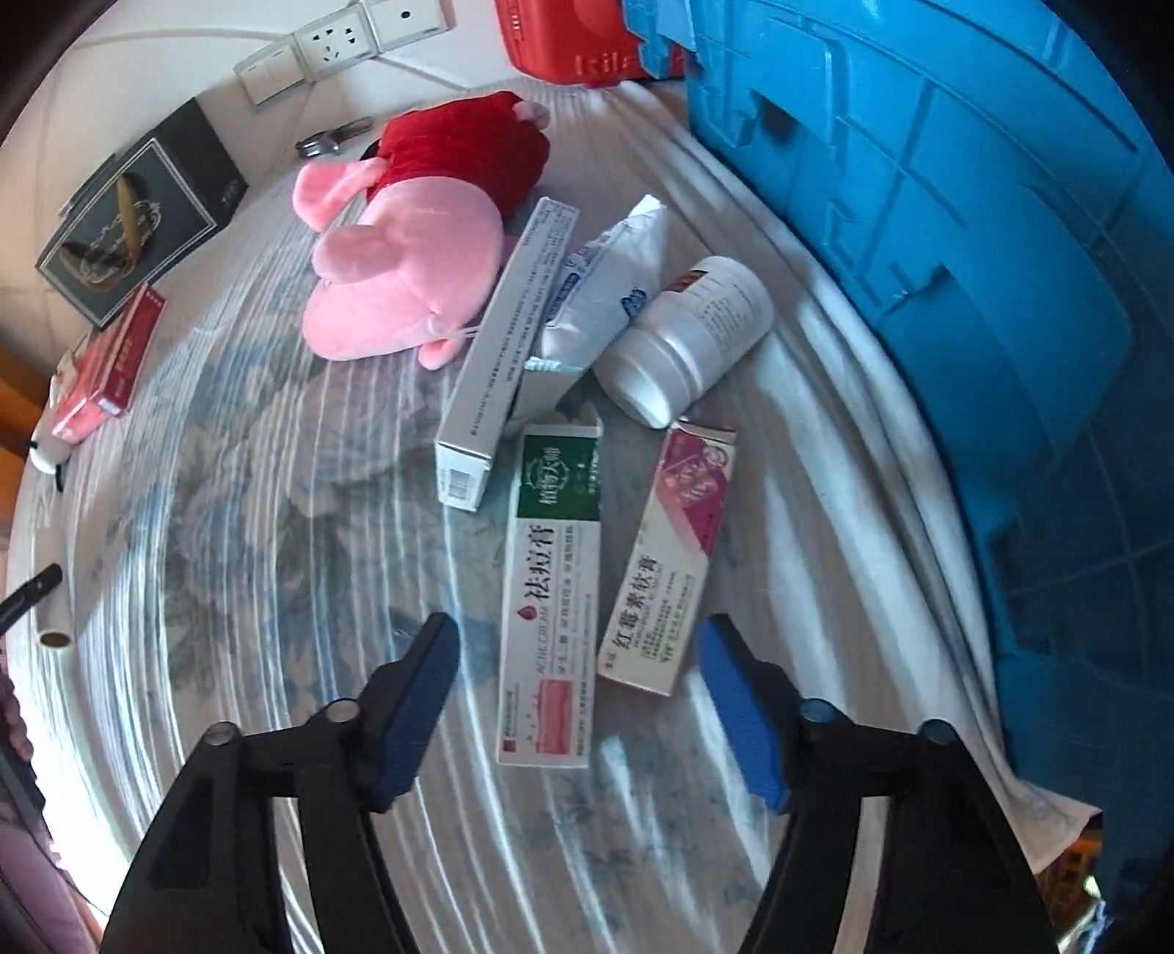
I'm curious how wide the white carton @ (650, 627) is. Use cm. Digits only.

2.8

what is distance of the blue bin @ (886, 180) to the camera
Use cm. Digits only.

8.4

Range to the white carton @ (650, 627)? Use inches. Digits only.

6.0

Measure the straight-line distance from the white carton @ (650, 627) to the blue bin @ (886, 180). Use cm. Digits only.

16.7

